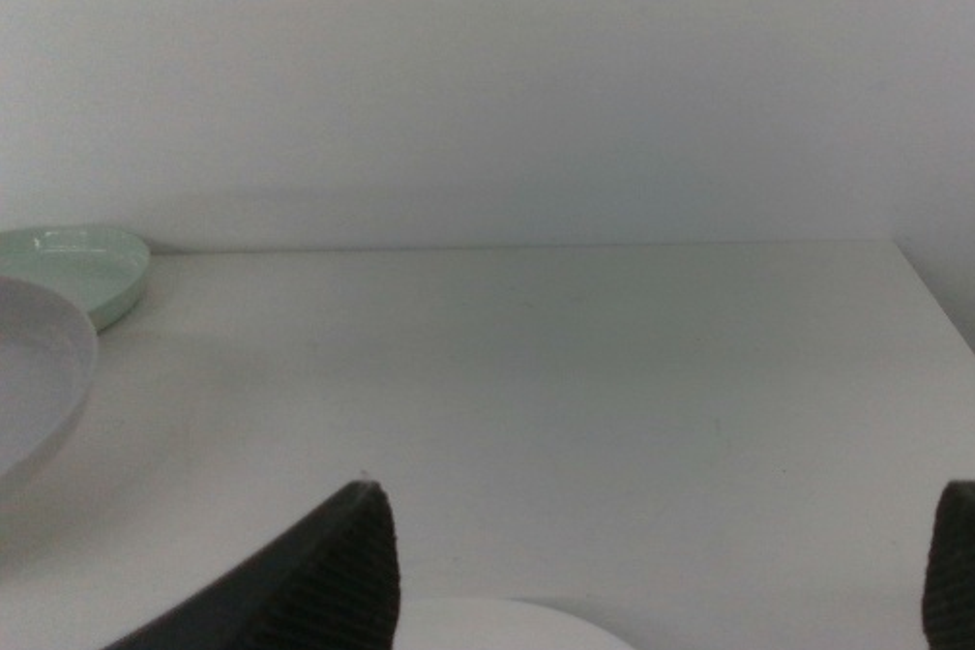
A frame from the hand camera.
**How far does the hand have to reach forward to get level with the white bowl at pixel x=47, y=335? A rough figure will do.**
Roughly 12 inches ahead of the tips.

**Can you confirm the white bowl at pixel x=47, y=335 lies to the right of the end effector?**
Nope.

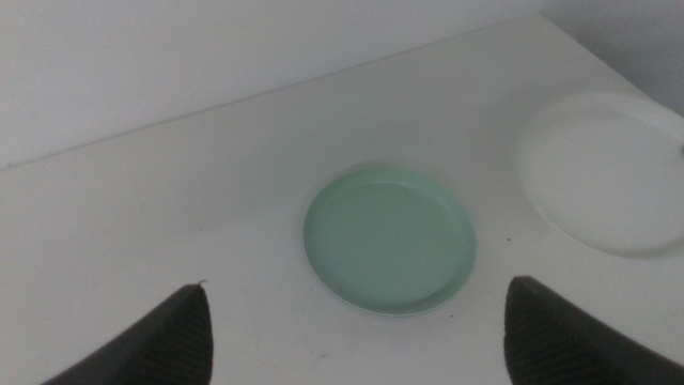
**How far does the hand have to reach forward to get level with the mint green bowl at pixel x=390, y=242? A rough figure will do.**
Roughly 15 inches ahead of the tips.

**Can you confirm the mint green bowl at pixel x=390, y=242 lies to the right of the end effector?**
Yep.

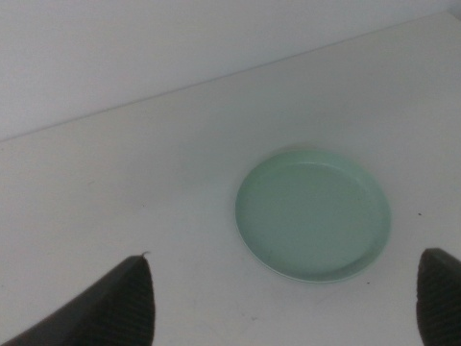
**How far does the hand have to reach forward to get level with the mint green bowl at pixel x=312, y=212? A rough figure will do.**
Roughly 15 inches ahead of the tips.

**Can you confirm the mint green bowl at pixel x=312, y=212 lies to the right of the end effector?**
Yep.

